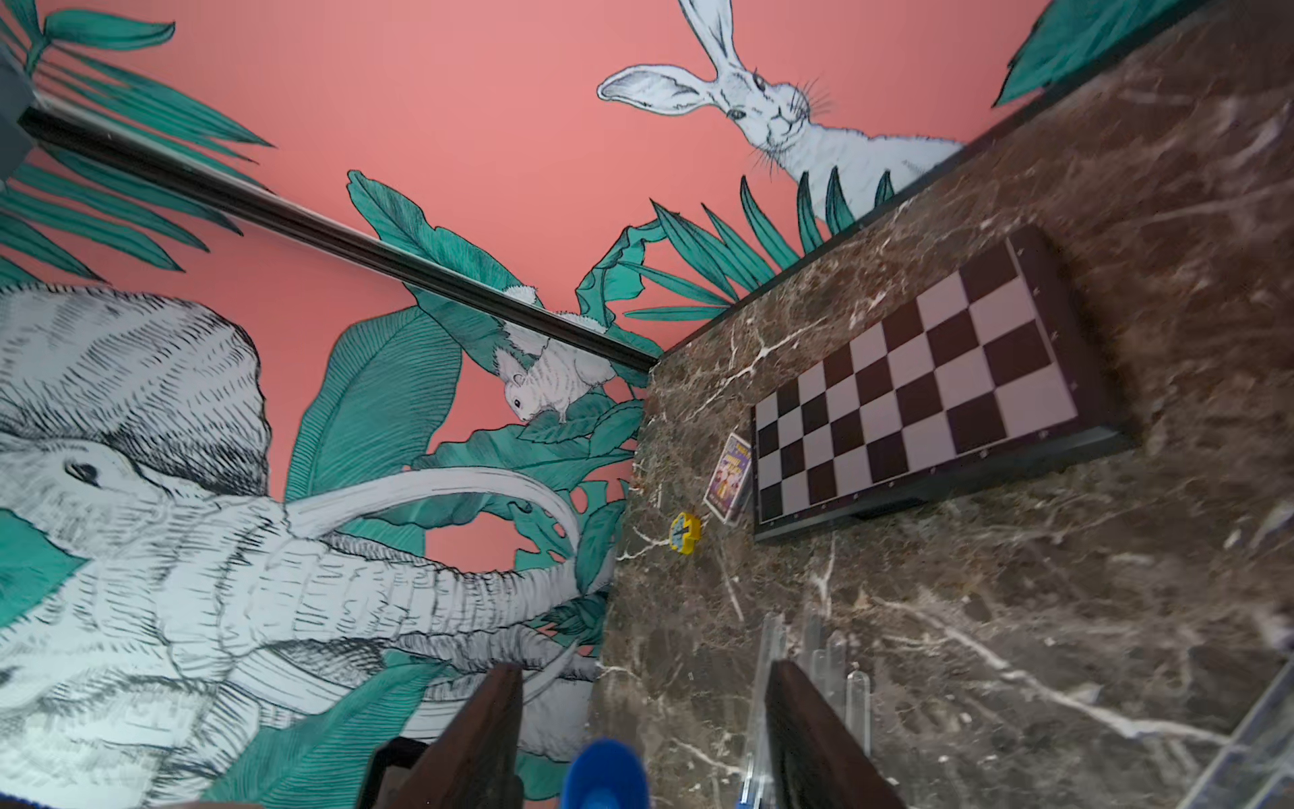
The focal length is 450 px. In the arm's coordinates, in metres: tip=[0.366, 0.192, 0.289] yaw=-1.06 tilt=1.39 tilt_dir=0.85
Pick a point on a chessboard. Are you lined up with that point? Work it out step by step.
Chessboard: at (968, 397)
Spot straight below the gripper: (1216, 770)
Error right in the picture ≈ 0.003 m
Error up in the picture ≈ 0.186 m
Picture right, in the arm's axes = (cos(yaw), sin(yaw)) = (cos(-1.06), sin(-1.06)) = (0.489, -0.872)
Picture up, in the arm's axes = (-sin(yaw), cos(yaw)) = (0.872, 0.489)
Move = error right · picture right + error up · picture up = 0.003 · (0.489, -0.872) + 0.186 · (0.872, 0.489) = (0.164, 0.088) m
Goal = tip + move = (0.366, 0.192) + (0.164, 0.088) = (0.530, 0.280) m
Distance to move = √(0.164² + 0.088²) = 0.186 m
Lined up (within 0.02 m)? 0.186 ≥ 0.02, so no
